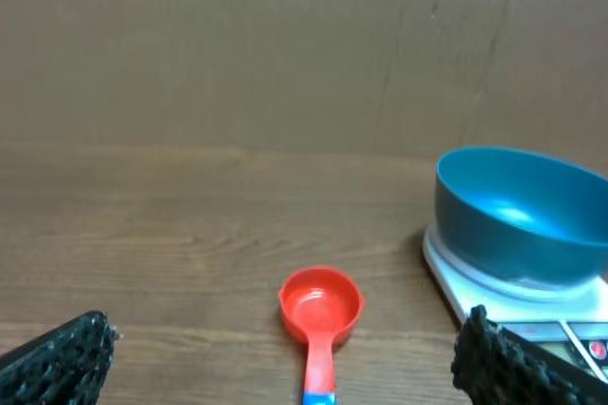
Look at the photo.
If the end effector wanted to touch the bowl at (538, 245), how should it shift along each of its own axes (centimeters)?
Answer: right by 18 centimeters, down by 7 centimeters, forward by 15 centimeters
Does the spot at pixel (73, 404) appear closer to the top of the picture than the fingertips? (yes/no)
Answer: no
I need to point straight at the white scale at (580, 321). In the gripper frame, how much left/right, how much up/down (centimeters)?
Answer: right by 24 centimeters, down by 14 centimeters
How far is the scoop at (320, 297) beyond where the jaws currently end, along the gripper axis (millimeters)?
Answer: around 173 millimeters
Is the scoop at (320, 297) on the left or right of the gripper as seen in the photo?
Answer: right
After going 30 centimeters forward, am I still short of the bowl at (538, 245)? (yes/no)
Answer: no
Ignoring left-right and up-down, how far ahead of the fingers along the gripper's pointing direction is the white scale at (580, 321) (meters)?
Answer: around 0.15 meters
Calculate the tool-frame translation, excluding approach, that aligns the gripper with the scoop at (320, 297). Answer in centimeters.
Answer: right by 3 centimeters, down by 14 centimeters
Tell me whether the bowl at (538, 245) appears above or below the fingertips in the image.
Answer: above
